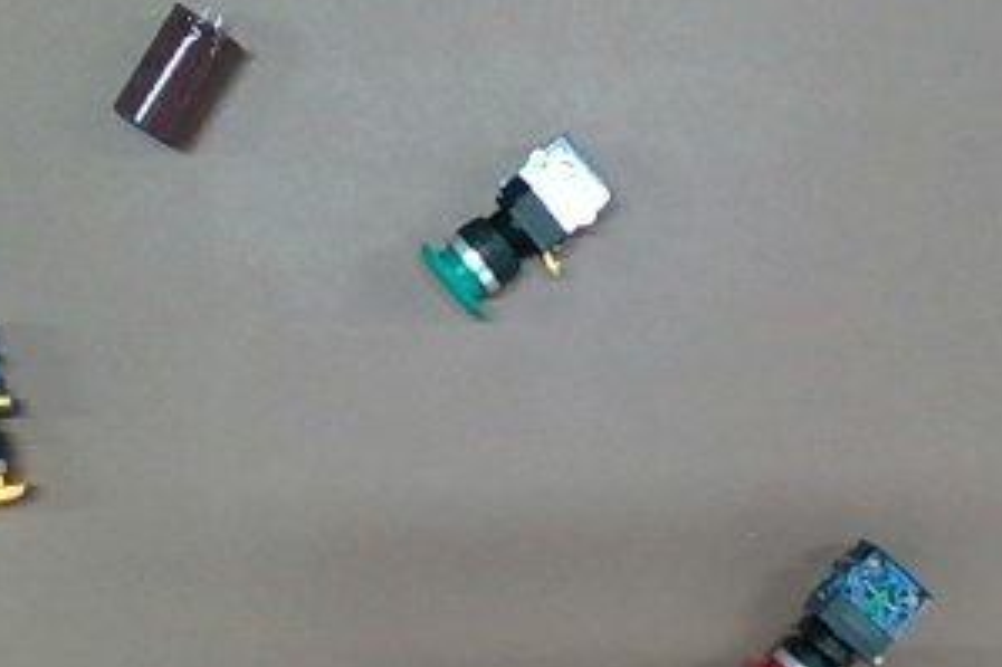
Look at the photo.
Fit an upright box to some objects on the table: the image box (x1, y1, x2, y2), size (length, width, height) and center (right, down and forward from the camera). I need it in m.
1. dark brown cylindrical capacitor: [114, 3, 228, 151], [0.053, 0.030, 0.026], [-0.130, -0.104, 0.553] m

